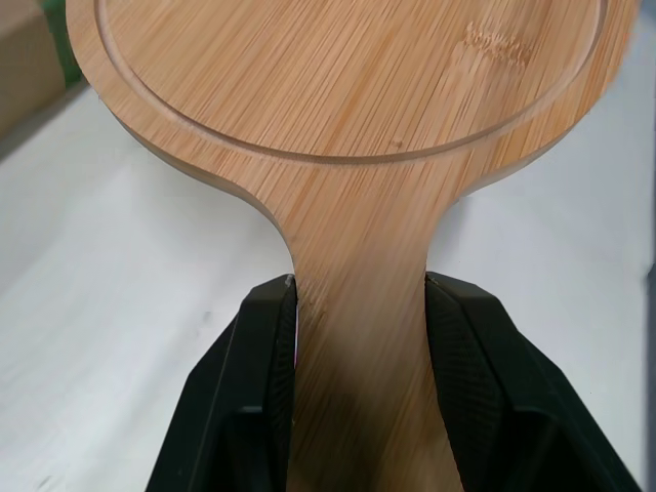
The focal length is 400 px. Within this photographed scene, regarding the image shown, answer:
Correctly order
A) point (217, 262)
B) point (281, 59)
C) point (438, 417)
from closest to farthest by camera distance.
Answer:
1. point (438, 417)
2. point (281, 59)
3. point (217, 262)

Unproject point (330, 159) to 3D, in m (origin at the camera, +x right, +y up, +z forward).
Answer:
(0.000, 0.024, 0.110)

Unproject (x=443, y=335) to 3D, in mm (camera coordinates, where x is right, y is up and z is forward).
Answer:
(23, -18, 82)

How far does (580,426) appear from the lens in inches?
2.25

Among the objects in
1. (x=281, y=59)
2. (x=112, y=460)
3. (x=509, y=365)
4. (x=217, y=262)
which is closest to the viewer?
(x=509, y=365)

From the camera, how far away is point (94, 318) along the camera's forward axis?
0.175 metres

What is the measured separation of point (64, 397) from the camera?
160mm

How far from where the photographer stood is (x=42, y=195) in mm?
187

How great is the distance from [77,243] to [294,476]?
6.19 inches

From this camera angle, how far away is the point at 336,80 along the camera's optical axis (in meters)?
0.117

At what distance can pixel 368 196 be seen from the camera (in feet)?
0.345

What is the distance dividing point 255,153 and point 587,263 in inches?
9.84

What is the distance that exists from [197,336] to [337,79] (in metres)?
0.129

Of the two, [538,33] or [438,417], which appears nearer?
[438,417]

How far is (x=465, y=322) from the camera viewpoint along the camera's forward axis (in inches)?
2.81

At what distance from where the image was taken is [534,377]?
0.202 ft

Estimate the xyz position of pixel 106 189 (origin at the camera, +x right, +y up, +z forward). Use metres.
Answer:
(-0.111, 0.029, 0.198)

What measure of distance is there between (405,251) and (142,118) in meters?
0.083

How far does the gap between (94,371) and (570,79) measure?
0.205 meters

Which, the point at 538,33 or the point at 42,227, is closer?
the point at 538,33

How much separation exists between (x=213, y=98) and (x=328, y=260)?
0.060m

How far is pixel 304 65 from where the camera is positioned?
119mm

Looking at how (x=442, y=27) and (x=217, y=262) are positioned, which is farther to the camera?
(x=217, y=262)
